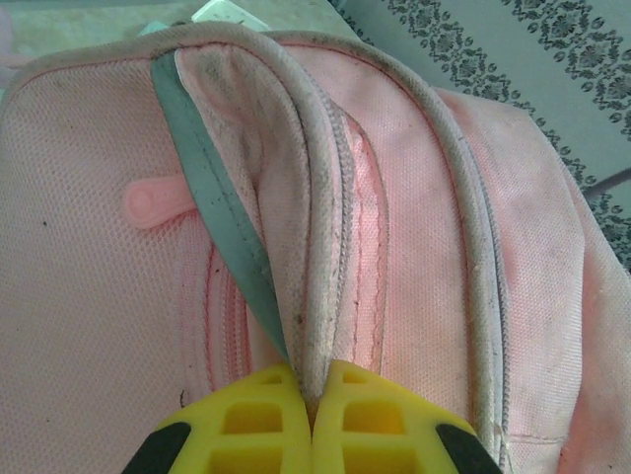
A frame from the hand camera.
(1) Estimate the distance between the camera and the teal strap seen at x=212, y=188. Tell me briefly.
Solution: It's roughly 9.7 cm from the lens.
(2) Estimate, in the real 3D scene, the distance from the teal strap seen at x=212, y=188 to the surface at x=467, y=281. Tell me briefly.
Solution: 7.3 cm or so.
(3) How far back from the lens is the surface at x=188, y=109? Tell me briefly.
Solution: Looks like 10.0 cm.
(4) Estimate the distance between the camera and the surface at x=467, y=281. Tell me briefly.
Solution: About 10.7 cm.
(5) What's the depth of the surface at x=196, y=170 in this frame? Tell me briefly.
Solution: The camera is 9.9 cm from the surface at x=196, y=170.
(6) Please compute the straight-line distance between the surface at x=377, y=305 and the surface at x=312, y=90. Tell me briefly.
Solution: They're about 5.5 cm apart.
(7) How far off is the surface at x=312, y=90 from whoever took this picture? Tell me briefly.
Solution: Estimated at 8.4 cm.
